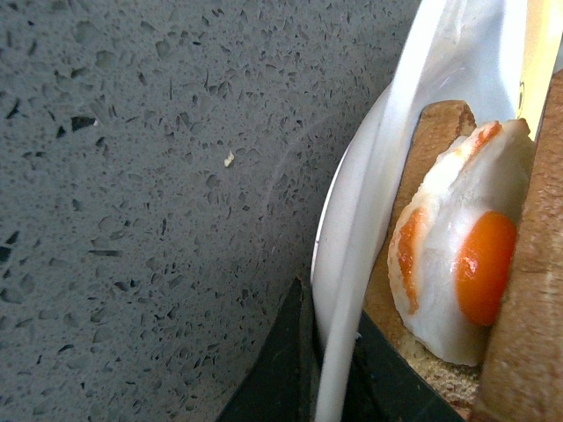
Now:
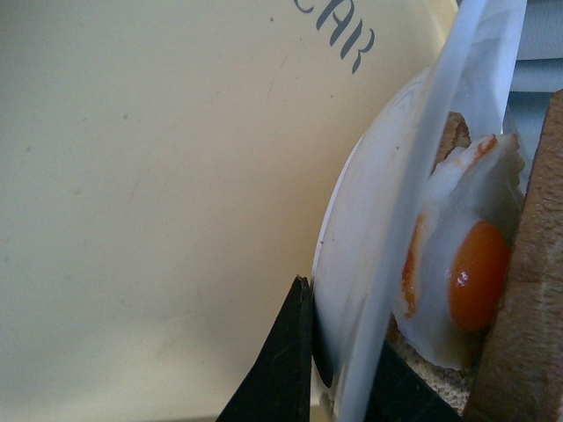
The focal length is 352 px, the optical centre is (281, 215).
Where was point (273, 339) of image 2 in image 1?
on the gripper
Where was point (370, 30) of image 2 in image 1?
out of view
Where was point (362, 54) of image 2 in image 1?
out of view
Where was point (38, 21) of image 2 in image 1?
out of view
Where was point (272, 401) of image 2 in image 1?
on the gripper
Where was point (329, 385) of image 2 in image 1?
on the gripper
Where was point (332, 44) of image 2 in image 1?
out of view
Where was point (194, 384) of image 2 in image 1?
out of view
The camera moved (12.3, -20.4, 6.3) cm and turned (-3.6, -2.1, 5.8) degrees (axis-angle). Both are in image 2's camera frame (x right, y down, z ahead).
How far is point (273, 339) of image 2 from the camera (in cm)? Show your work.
Match in image 1: it moves with the camera, so can't triangulate
Depth ~ 7.5 cm
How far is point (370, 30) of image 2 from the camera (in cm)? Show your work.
Match in image 1: out of view, so can't triangulate
Depth ~ 14.2 cm
